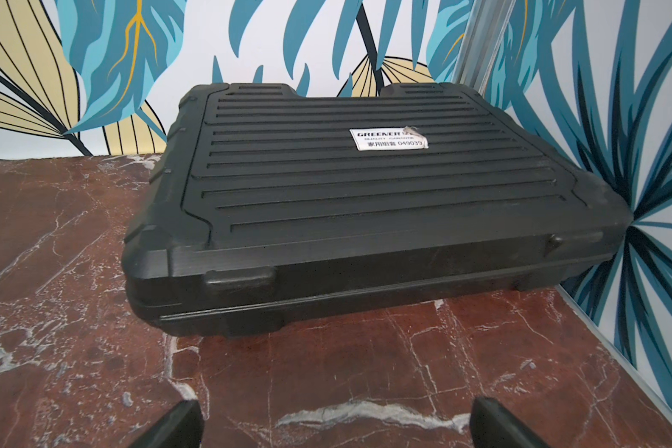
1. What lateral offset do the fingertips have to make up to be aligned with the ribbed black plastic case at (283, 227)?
left 3.3 cm
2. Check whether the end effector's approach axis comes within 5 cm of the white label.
no
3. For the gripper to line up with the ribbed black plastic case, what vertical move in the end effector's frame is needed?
up 1.9 cm
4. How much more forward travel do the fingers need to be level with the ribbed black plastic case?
10.2 cm
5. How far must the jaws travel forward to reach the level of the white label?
21.4 cm
